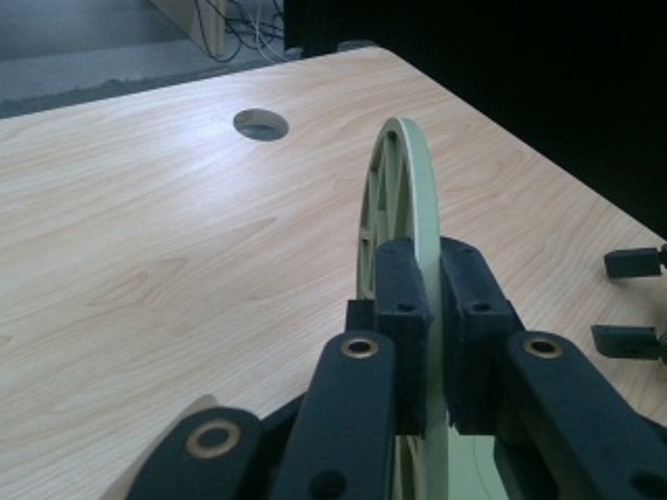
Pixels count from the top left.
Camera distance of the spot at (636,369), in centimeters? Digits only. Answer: 31.0
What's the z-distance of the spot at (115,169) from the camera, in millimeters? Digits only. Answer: 347
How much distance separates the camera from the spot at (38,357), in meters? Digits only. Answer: 0.247
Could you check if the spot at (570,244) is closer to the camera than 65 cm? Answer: Yes
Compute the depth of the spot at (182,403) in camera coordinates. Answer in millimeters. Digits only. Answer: 243
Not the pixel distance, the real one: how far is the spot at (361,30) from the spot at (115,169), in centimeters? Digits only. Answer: 119.2
